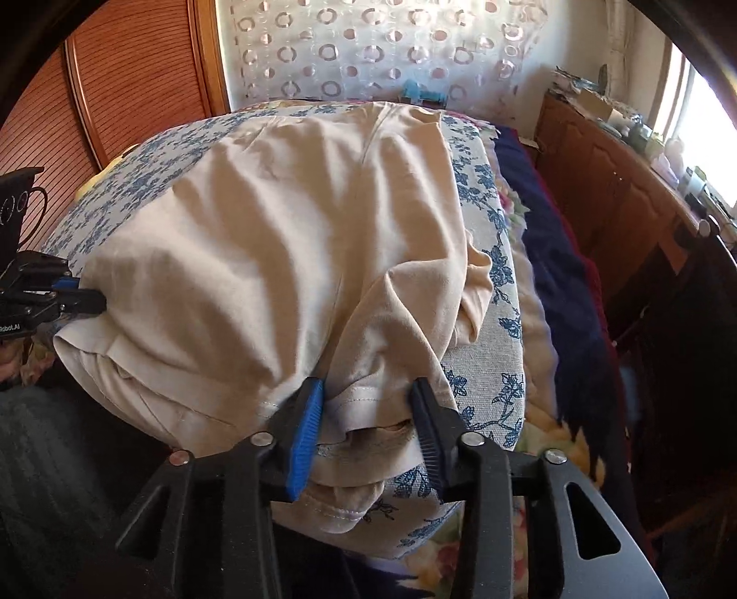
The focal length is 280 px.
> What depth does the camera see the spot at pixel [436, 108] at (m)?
1.450 metres
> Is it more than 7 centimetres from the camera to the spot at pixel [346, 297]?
Yes
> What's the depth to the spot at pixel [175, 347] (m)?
0.108 metres
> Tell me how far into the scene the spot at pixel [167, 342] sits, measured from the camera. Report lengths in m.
0.109 metres
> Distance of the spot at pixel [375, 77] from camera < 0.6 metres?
No
